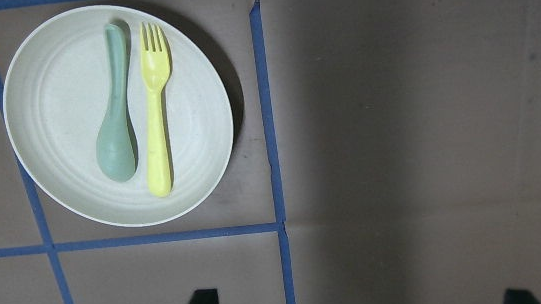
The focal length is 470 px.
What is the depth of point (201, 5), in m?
0.41
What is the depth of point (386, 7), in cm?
41.0
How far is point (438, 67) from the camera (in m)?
0.43
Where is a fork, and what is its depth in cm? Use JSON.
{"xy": [155, 57], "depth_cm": 40.8}
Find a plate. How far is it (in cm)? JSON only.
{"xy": [57, 80], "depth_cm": 42.2}
